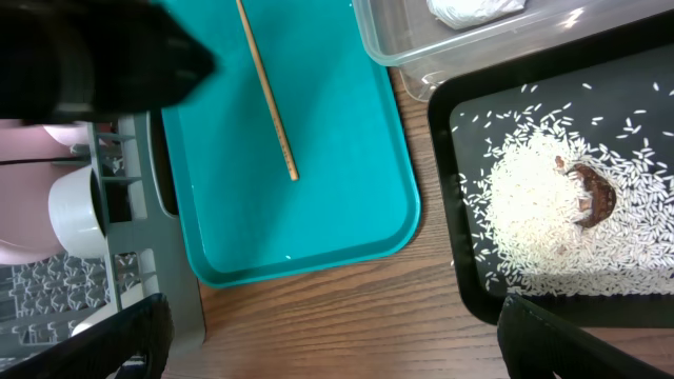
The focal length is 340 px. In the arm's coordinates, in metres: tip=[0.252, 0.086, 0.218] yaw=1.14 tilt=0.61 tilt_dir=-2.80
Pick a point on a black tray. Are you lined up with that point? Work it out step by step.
Black tray: at (633, 311)
Going straight down, the gripper lands at: (448, 228)
Error right in the image ≈ 0.122 m
Error up in the image ≈ -0.051 m
Image right, in the arm's axes = (cos(yaw), sin(yaw)) = (cos(1.14), sin(1.14)) = (0.418, 0.909)
Image up, in the arm's axes = (-sin(yaw), cos(yaw)) = (-0.909, 0.418)
Move = error right × image right + error up × image up = 0.122 × (0.418, 0.909) + (-0.051) × (-0.909, 0.418) = (0.097, 0.090) m
Goal = tip + move = (0.252, 0.086) + (0.097, 0.090) = (0.349, 0.176) m
Length of the move = √(0.097² + 0.090²) = 0.132 m
Lined up (within 0.02 m)? 0.132 ≥ 0.02, so no
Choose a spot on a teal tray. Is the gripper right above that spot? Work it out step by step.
Teal tray: at (272, 226)
Going straight down, the gripper lands at: (448, 228)
Error right in the image ≈ -0.194 m
Error up in the image ≈ -0.011 m
Image right, in the arm's axes = (cos(yaw), sin(yaw)) = (cos(1.14), sin(1.14)) = (0.418, 0.909)
Image up, in the arm's axes = (-sin(yaw), cos(yaw)) = (-0.909, 0.418)
Move = error right × image right + error up × image up = -0.194 × (0.418, 0.909) + (-0.011) × (-0.909, 0.418) = (-0.071, -0.181) m
Goal = tip + move = (0.252, 0.086) + (-0.071, -0.181) = (0.181, -0.095) m
Length of the move = √((-0.071)² + (-0.181)²) = 0.194 m
Lined up (within 0.02 m)? 0.194 ≥ 0.02, so no
